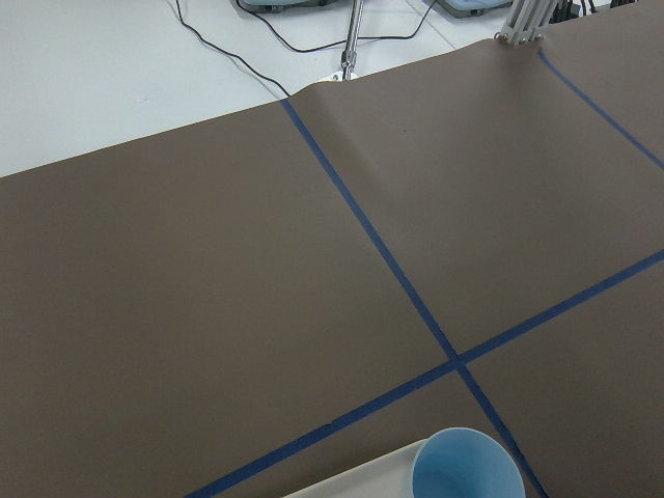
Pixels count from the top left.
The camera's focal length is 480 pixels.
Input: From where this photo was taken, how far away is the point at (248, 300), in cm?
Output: Maybe 47.3 cm.
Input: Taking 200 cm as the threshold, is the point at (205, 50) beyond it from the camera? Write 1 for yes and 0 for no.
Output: 0
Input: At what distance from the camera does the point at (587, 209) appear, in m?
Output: 0.569 m, roughly.
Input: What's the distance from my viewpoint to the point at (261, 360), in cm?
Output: That's 44.1 cm.
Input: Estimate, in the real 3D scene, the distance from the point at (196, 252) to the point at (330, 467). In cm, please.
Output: About 24.7 cm, straight-line.
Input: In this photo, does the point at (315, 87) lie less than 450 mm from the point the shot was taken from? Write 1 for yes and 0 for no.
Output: 0
